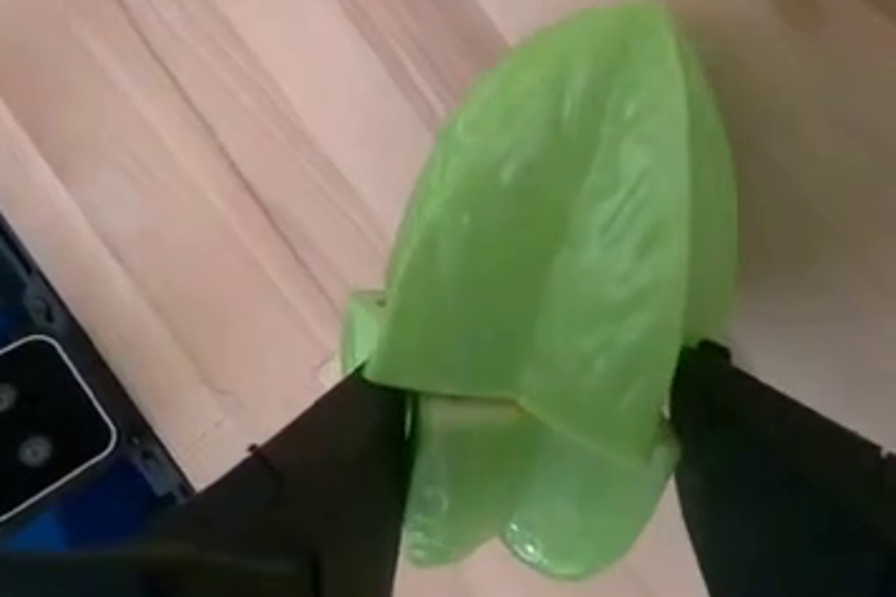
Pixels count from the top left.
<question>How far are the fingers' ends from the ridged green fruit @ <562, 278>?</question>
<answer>About 2.2 cm.</answer>
